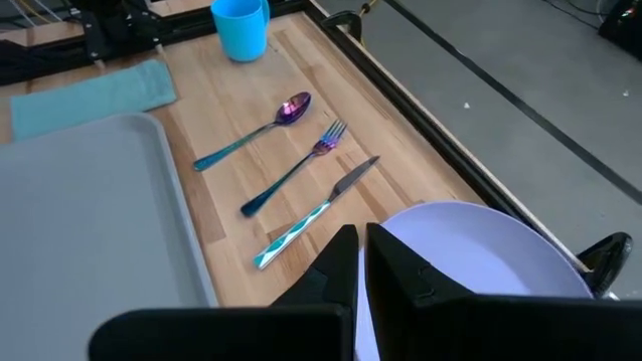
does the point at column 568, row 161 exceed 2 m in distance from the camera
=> nope
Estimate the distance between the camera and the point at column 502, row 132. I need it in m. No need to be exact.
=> Estimated at 1.7 m.
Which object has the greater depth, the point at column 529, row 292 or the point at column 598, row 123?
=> I think the point at column 598, row 123.
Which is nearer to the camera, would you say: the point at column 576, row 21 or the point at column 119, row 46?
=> The point at column 119, row 46 is the nearer one.
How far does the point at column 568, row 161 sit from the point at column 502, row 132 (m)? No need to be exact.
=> Roughly 0.3 m.
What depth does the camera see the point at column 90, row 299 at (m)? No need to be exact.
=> Its depth is about 0.4 m.
